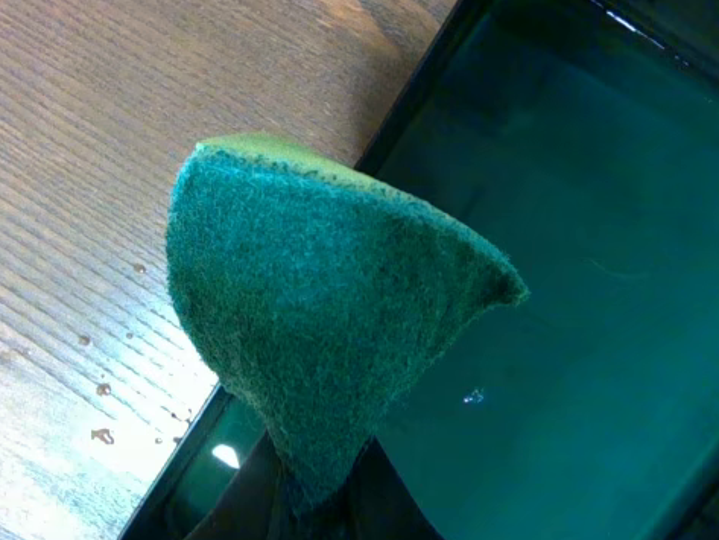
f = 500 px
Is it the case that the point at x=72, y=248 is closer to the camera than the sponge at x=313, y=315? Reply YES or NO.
NO
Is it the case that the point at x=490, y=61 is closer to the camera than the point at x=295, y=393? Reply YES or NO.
NO
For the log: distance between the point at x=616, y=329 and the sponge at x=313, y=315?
0.166 metres
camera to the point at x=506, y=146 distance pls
0.190 metres
